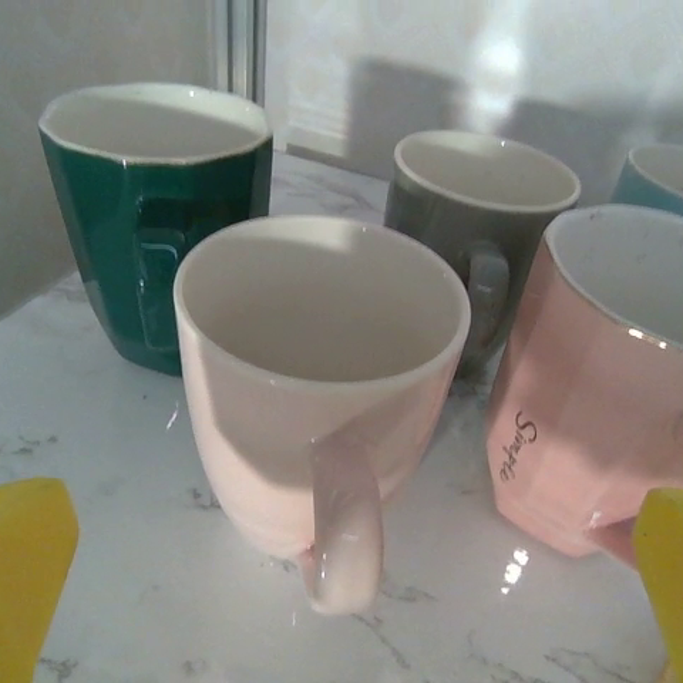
(1) Would moving the green mug seen at <152, 201> leftward in the camera view bring it horizontally closer to the pale pink mug seen at <308, 384>?
Solution: no
(2) Numbering them 1 and 2 from the left in this photo, which gets number 1, the green mug seen at <152, 201> or the pale pink mug seen at <308, 384>?
Solution: the green mug
